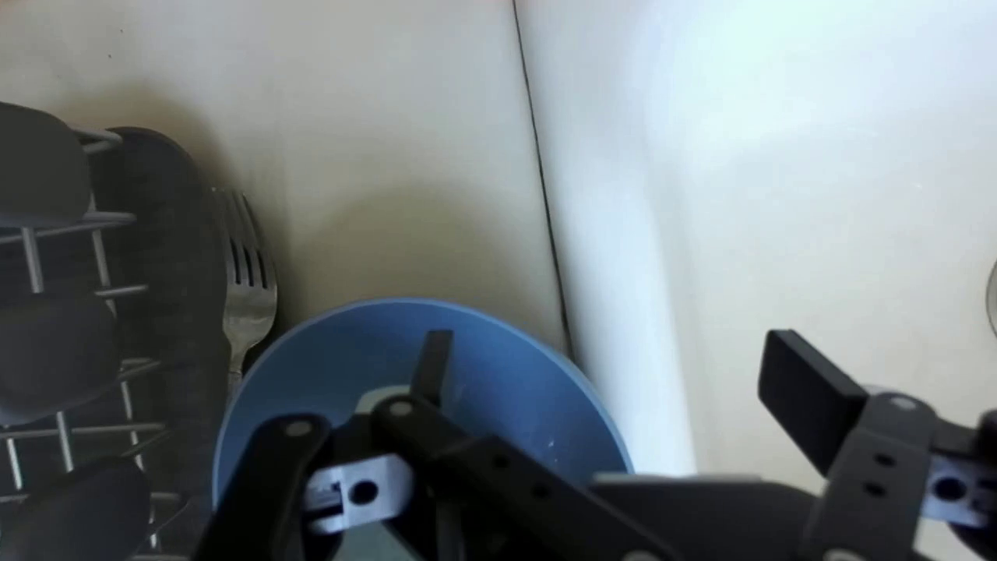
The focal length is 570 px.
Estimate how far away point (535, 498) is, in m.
0.083
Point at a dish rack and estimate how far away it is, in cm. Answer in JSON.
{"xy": [62, 431], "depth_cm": 26.2}
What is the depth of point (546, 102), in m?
0.244
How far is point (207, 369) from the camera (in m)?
0.279
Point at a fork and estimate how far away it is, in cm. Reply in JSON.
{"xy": [250, 292], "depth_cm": 27.0}
